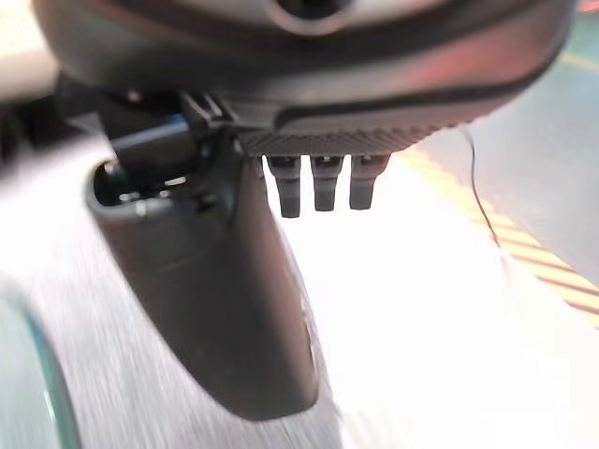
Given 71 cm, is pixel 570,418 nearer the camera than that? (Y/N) Y
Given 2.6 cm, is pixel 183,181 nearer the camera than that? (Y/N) N
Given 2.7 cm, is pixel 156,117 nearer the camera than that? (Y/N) N
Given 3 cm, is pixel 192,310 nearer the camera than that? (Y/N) N
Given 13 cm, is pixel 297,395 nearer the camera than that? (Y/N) Y
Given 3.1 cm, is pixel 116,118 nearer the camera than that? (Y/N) N
